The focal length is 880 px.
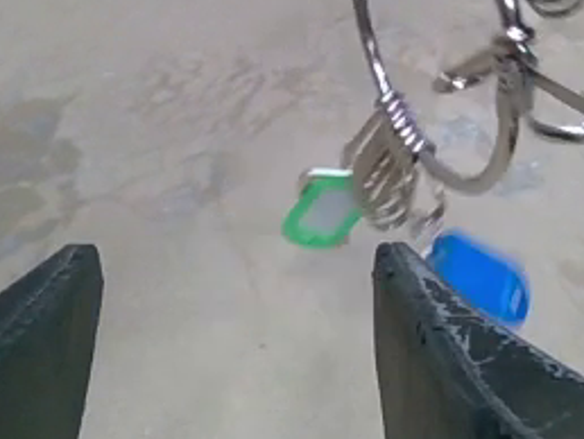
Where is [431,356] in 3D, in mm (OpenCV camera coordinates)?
(16, 15, 103)

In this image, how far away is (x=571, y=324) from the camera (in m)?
0.406

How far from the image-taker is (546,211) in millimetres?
443

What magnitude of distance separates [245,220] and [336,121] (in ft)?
0.270

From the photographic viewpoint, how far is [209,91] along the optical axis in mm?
438

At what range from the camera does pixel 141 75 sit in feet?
1.422

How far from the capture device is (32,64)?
16.58 inches

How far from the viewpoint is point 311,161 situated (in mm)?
426

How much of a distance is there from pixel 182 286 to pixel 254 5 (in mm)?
186

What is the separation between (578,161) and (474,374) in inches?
15.82

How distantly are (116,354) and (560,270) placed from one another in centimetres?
21.0

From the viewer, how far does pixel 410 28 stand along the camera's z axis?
503 millimetres

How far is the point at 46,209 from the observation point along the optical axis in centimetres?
37.7

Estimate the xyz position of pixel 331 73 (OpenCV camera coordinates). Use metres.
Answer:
(0.021, -0.078, 0.466)

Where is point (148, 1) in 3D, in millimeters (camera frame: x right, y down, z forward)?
(-78, -118, 466)

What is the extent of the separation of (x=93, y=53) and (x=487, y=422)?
1.266 feet

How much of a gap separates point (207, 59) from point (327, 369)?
6.94 inches

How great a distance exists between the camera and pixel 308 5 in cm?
49.3
